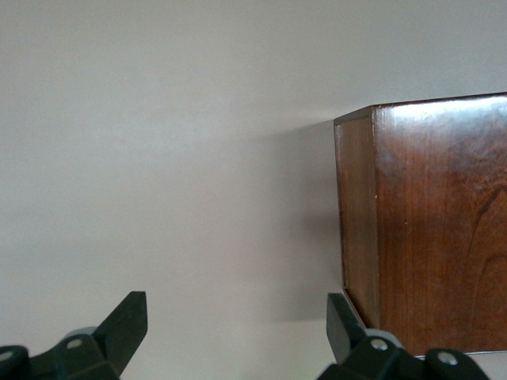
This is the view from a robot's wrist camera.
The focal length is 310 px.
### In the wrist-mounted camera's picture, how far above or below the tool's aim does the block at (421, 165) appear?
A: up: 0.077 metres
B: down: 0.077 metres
A

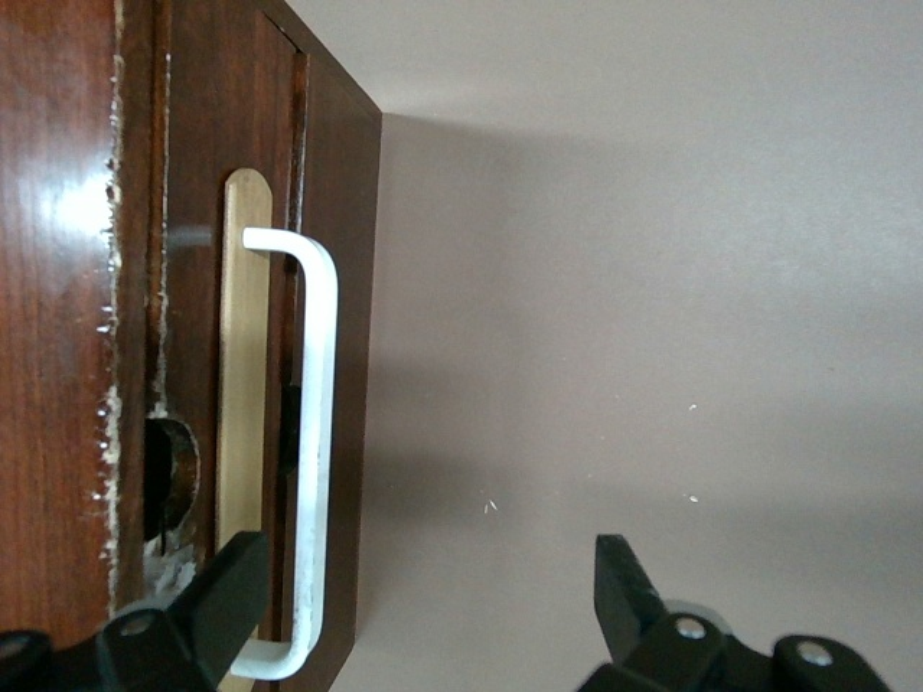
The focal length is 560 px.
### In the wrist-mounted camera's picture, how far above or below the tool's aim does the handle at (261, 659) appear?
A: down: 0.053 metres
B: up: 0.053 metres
A

